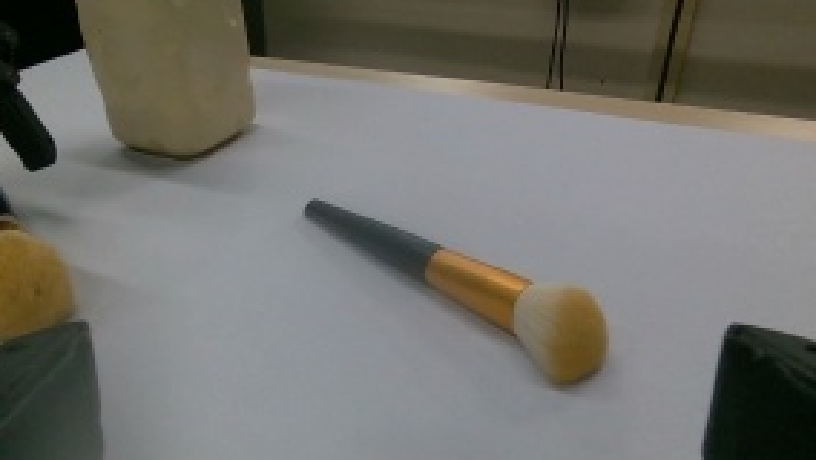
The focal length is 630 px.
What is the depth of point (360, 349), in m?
0.241
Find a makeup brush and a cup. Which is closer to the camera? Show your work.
Makeup brush: at (12, 271), depth ≈ 24.6 cm
Cup: at (159, 7), depth ≈ 34.6 cm
Compare the depths: 24.6 < 34.6
Closer: makeup brush
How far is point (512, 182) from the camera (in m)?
0.346
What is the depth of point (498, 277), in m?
0.240
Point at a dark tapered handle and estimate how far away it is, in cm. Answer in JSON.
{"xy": [406, 251], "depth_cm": 27.3}
